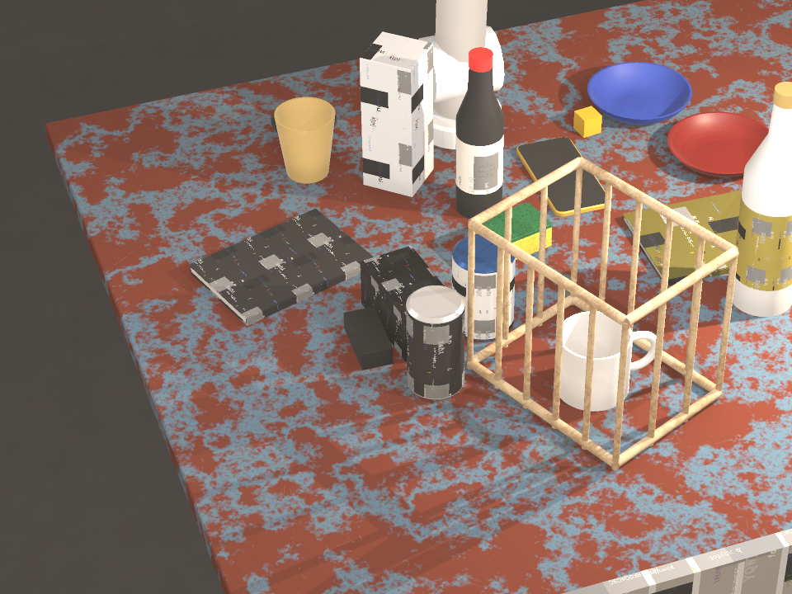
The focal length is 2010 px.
the bottle at (478, 139) range from camera	2.49 meters
depth at the box at (397, 113)	2.53 meters
the block at (368, 338) distance from the bottle at (478, 139)	0.31 meters
